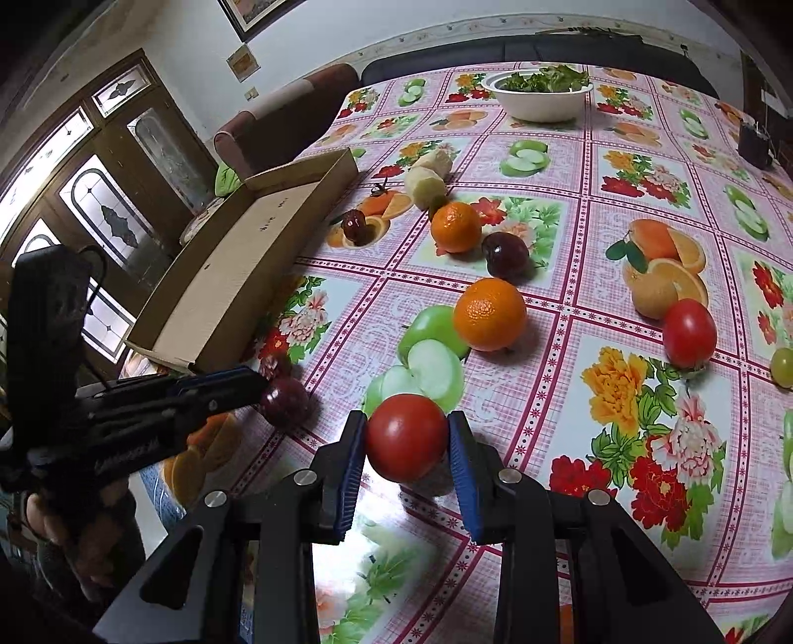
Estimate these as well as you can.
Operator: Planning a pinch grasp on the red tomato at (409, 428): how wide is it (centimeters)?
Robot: A gripper closing on the red tomato at (409, 428) needs an opening of about 3cm.
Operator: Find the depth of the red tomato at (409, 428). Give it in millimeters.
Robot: The estimated depth of the red tomato at (409, 428) from the camera is 104mm.
